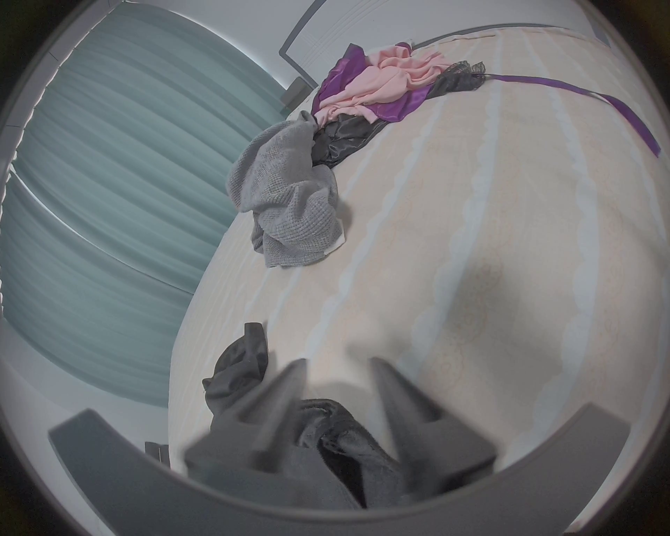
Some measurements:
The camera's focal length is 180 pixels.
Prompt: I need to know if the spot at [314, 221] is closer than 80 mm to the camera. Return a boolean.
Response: false

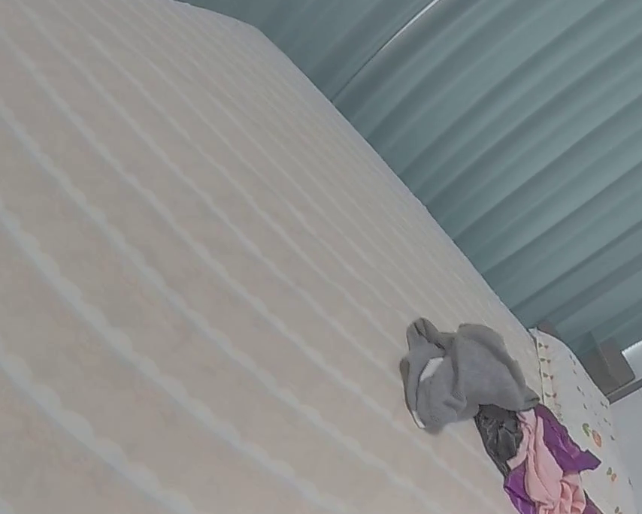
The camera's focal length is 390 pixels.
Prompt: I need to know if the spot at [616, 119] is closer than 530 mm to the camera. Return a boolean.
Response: false

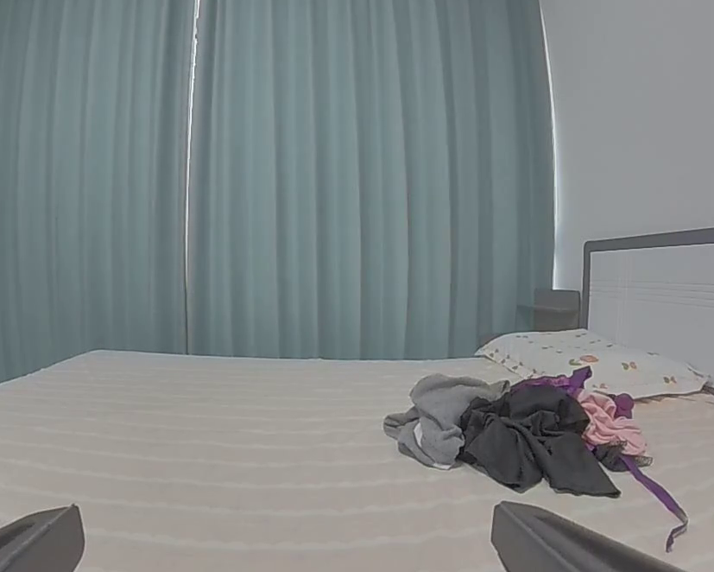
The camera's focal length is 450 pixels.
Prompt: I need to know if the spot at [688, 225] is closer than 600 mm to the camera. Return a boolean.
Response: false

